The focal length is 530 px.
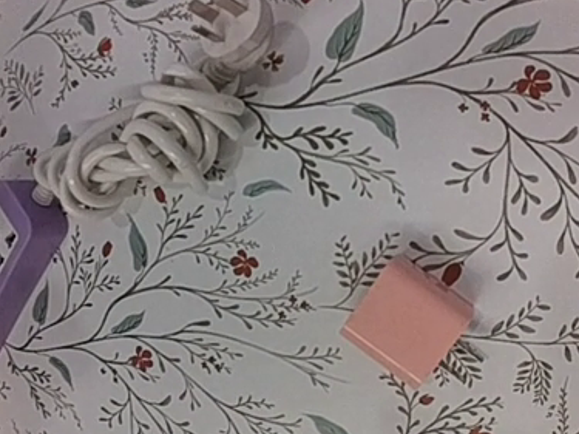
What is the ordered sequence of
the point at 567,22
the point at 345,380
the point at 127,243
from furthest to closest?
the point at 127,243 → the point at 345,380 → the point at 567,22

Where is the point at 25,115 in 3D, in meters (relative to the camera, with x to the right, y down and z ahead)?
(-0.179, -0.072, 0.326)

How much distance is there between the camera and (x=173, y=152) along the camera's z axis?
229 mm

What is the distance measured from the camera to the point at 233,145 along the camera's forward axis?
0.871 feet

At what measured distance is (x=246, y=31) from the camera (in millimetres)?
214

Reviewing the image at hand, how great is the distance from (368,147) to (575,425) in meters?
0.16

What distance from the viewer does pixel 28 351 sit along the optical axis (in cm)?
32.8

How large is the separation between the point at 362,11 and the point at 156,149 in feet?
0.38

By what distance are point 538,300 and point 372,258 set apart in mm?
78

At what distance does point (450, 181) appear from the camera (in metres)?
0.23

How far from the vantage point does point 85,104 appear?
304 mm

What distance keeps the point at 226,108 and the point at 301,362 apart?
4.95 inches

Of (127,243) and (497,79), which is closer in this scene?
(497,79)

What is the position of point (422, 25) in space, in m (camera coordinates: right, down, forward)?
(0.060, -0.090, 0.231)

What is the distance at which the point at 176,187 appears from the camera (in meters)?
0.28

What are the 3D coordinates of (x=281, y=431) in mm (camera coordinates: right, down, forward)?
(-5, 110, 257)

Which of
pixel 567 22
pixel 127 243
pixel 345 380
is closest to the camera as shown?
pixel 567 22

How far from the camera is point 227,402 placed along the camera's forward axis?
0.27 m

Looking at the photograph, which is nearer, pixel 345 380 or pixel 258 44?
pixel 258 44

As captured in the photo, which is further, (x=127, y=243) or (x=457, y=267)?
(x=127, y=243)

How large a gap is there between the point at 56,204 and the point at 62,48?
0.333ft

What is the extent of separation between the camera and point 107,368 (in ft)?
0.98

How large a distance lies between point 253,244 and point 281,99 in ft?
0.24
